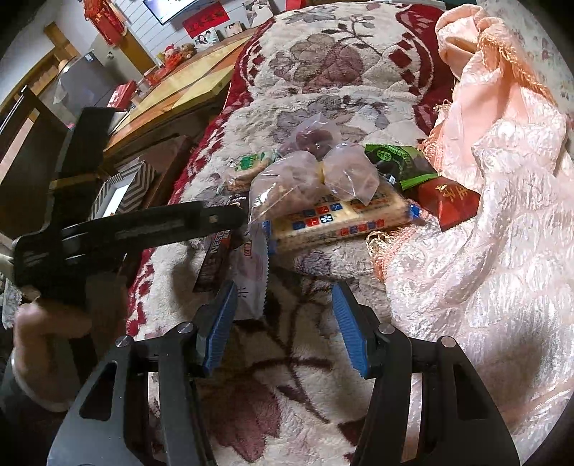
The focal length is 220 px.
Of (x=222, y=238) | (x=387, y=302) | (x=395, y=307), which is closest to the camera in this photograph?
(x=395, y=307)

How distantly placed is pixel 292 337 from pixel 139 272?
0.784ft

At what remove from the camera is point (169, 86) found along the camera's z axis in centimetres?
78.4

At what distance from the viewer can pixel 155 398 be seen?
0.157m

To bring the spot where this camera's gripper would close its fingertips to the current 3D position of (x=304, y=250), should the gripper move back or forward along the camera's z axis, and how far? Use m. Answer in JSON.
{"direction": "forward", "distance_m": 0.036}

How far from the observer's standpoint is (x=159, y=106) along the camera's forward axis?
1.960 ft

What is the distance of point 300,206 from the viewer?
152 mm

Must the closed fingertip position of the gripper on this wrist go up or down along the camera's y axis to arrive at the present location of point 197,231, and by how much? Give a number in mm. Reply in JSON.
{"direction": "up", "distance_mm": 39}

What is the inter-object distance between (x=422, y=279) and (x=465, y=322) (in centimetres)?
4.0

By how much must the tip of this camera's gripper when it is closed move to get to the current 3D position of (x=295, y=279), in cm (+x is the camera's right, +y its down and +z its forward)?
(0.7, 0.0, 4.6)

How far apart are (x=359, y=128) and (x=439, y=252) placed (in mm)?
188

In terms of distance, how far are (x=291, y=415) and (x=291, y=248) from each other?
0.133 meters

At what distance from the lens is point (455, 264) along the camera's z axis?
91 mm

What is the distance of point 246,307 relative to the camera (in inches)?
6.19

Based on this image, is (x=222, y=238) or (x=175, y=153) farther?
(x=175, y=153)

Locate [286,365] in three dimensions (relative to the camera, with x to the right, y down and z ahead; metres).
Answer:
(0.001, 0.098, 0.145)

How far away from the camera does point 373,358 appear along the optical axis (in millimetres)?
66

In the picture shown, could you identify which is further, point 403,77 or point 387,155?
point 403,77

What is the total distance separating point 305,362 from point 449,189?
0.167 metres

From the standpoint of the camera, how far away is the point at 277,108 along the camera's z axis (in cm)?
29.5

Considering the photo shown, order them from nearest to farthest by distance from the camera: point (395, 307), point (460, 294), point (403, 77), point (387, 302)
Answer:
point (460, 294) < point (395, 307) < point (387, 302) < point (403, 77)

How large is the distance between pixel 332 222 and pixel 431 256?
73 mm

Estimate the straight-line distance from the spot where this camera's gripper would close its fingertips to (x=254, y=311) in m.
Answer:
0.040

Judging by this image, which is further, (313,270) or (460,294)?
(313,270)

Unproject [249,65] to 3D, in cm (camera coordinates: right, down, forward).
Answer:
(-7.3, -35.0, 35.5)

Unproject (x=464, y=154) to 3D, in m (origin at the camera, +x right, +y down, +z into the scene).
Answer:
(0.180, -0.080, 0.156)

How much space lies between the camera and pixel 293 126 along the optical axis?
267 millimetres
